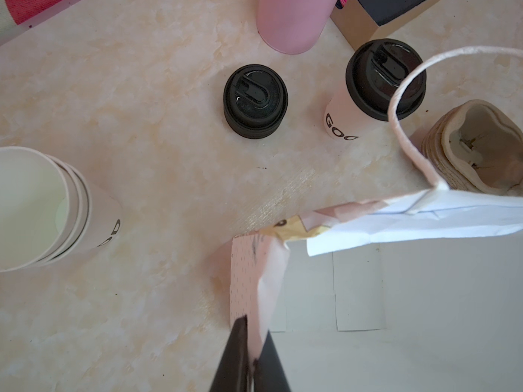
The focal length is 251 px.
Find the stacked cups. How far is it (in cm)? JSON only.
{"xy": [5, 207], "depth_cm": 22.3}
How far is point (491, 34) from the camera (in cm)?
44.4
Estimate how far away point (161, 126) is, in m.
0.356
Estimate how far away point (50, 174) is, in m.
0.234
